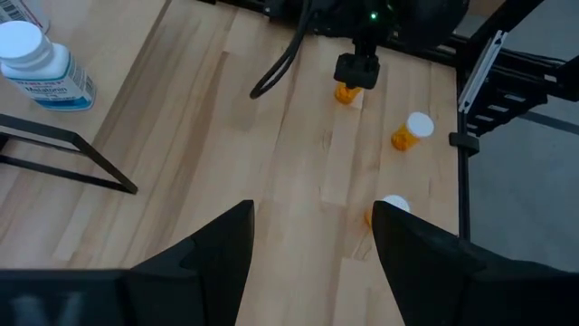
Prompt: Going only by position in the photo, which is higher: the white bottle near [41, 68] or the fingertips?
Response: the white bottle near [41, 68]

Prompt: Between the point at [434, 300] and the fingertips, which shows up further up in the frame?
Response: the fingertips

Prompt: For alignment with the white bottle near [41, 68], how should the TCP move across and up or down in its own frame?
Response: left 0.228 meters; up 0.049 meters

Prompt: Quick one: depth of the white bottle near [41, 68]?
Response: 0.252 meters

